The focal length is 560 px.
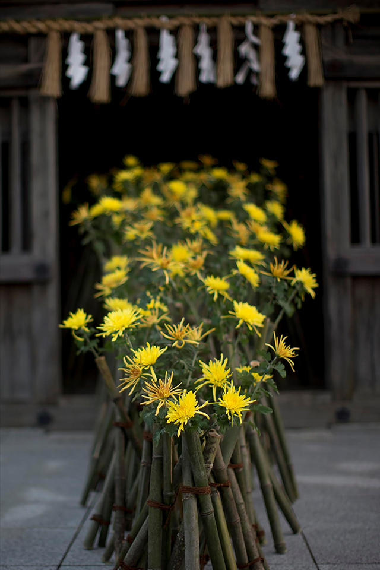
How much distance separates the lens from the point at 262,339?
205cm

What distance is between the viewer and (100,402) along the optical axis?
9.73 ft

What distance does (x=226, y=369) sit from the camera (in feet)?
6.23

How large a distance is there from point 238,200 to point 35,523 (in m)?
1.78

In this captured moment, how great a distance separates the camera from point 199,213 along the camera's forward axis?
104 inches

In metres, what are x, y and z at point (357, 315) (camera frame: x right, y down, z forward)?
(1.14, 0.21, 3.83)

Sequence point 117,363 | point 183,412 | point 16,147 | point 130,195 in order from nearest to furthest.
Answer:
1. point 183,412
2. point 117,363
3. point 130,195
4. point 16,147

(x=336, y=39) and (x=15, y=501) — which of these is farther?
(x=336, y=39)

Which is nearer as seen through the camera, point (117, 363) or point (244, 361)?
point (244, 361)

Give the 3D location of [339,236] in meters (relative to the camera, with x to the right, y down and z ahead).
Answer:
(1.01, -0.33, 3.81)

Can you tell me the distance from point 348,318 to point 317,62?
5.56 ft

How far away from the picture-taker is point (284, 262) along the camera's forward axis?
2234 millimetres

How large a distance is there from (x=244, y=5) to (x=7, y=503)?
3427mm

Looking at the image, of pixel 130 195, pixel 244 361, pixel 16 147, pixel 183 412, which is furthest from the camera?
pixel 16 147

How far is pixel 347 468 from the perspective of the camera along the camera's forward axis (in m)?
3.00

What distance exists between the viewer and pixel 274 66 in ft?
13.5

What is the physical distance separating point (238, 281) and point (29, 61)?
2639 millimetres

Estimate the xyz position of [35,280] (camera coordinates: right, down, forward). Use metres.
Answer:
(-1.03, -0.03, 3.79)

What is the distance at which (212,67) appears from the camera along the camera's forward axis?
3.69m

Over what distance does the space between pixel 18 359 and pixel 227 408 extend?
8.90 ft

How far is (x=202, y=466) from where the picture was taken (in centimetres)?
153

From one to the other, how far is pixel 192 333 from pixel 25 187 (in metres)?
2.72
